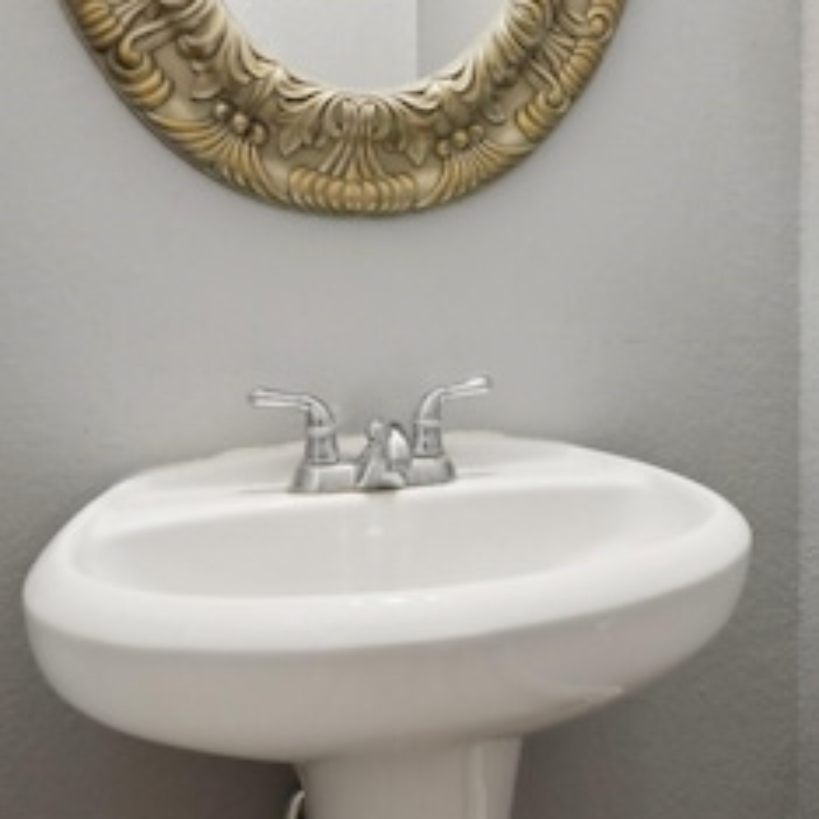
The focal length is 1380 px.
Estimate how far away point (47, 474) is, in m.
1.21
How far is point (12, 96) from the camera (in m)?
1.20
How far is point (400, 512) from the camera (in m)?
1.19
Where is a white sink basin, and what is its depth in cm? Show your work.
Position in the image: (376, 596)
Edge pixels: (33, 631), (740, 568)
Span in the image = sqrt((740 - 33)^2 + (631 - 568)^2) = 710 px
Real span: about 48.4 cm
Distance = focal length * real span / span in the image = 1380 * 48.4 / 710 = 94.1 cm
